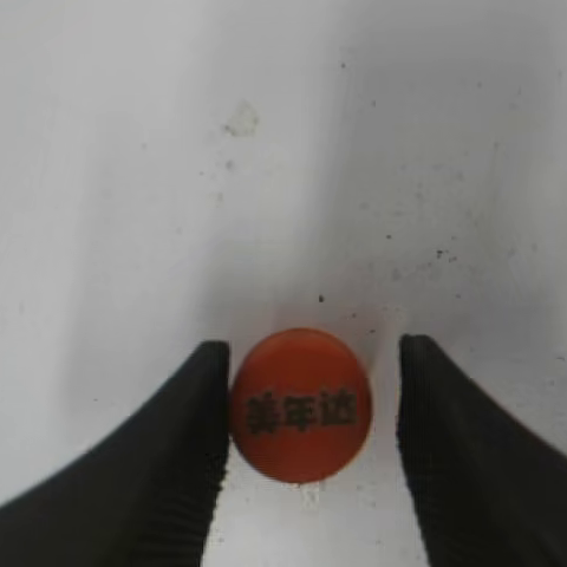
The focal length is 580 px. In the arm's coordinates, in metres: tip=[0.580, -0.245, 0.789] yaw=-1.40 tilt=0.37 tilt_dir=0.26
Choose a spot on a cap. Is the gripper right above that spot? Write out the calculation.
Cap: pixel (301, 405)
Where the gripper would land: (315, 383)
Offset right in the image ≈ -0.002 m
Offset up in the image ≈ -0.001 m
Image right, in the arm's axes = (cos(yaw), sin(yaw)) = (cos(-1.40), sin(-1.40)) = (0.170, -0.985)
Image up, in the arm's axes = (-sin(yaw), cos(yaw)) = (0.985, 0.170)
Move = offset right * image right + offset up * image up = -0.002 * (0.170, -0.985) + (-0.001) * (0.985, 0.170) = (-0.001, 0.002) m
New position = tip + move = (0.580, -0.245) + (-0.001, 0.002) = (0.579, -0.243) m
Length of the move = sqrt((-0.001)^2 + 0.002^2) = 0.002 m
Lined up (within 0.02 m)? 0.002 < 0.02, so yes
